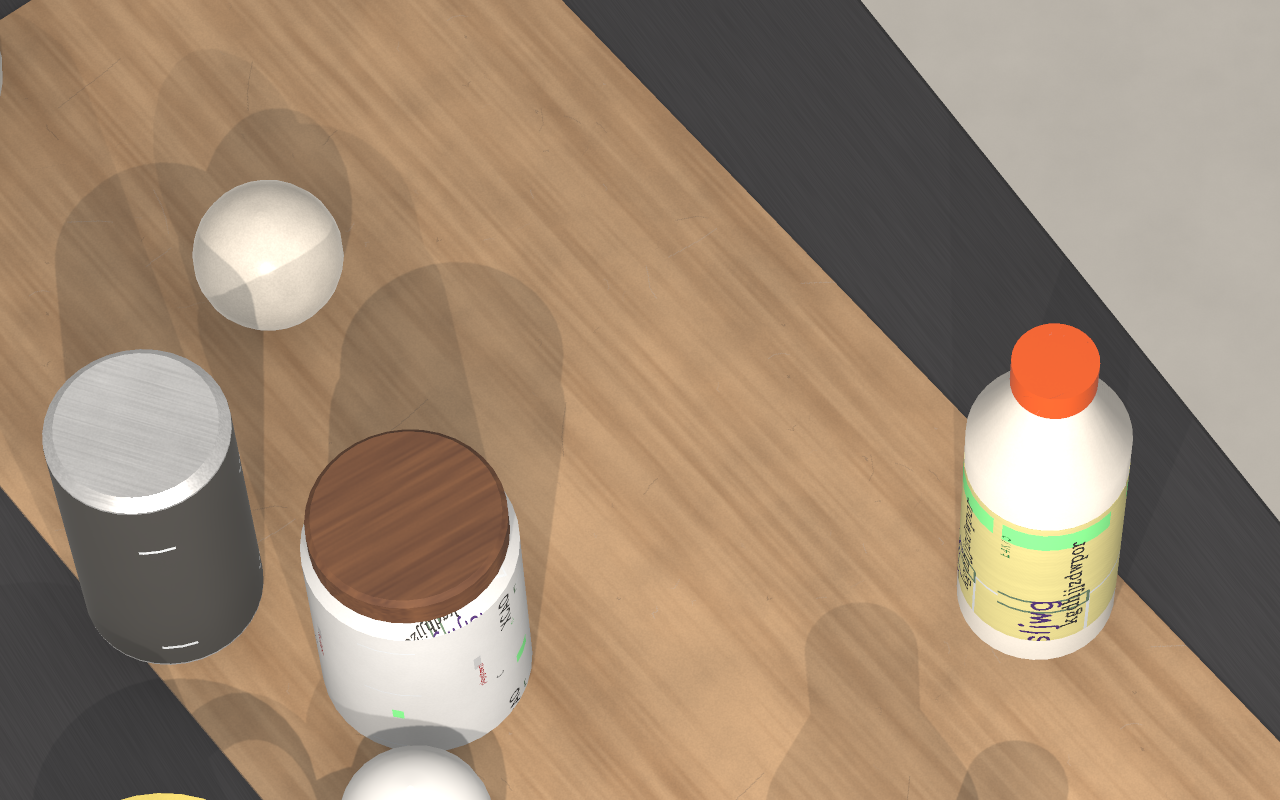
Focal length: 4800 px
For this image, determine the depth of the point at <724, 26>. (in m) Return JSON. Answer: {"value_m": 1.89}
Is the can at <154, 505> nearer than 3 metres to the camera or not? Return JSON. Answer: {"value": true}
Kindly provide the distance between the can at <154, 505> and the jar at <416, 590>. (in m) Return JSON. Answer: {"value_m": 0.10}
